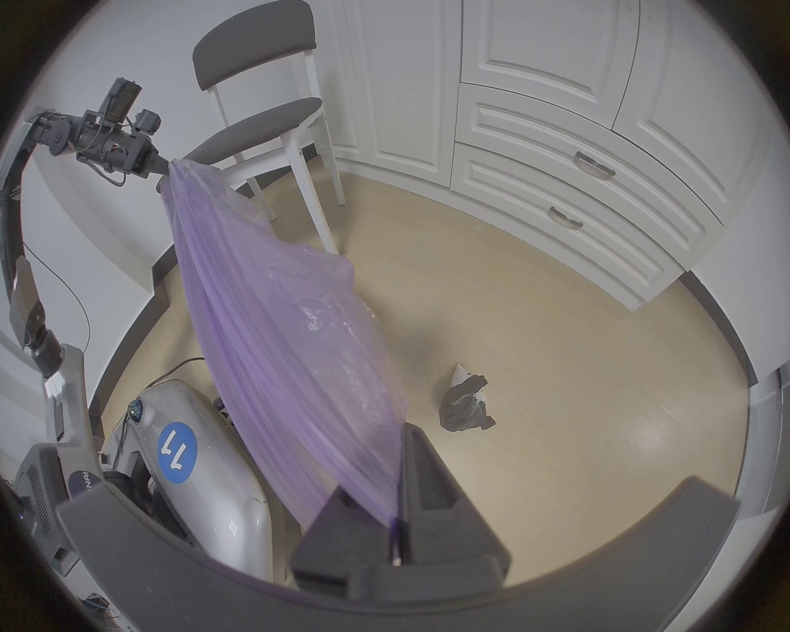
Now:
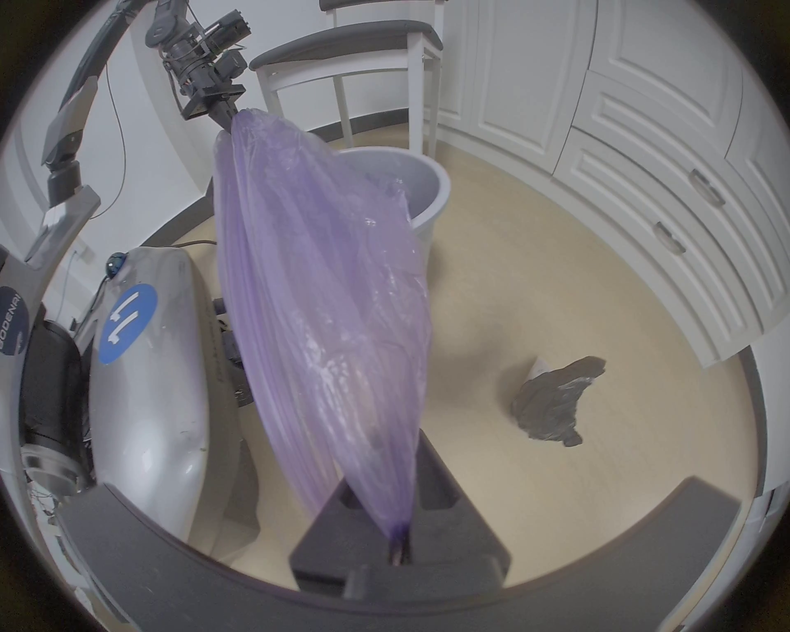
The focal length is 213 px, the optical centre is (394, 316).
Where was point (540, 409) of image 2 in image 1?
[440, 416]
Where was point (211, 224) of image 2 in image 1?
[168, 317]
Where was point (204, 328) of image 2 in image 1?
[227, 432]
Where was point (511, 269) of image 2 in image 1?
[424, 295]
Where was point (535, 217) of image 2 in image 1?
[440, 234]
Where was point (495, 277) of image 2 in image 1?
[412, 307]
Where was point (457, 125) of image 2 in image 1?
[357, 157]
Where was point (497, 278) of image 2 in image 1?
[413, 308]
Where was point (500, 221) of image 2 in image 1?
[409, 251]
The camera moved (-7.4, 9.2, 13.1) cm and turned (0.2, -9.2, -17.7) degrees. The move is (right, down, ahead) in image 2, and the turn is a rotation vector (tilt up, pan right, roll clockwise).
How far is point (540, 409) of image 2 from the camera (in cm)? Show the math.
Same point in image 1: (440, 416)
Lens distortion: too large to triangulate
Depth by eye ~ 17.8 cm
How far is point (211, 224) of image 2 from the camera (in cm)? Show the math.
Same point in image 1: (168, 317)
Lens distortion: too large to triangulate
Depth by eye ~ 63.4 cm
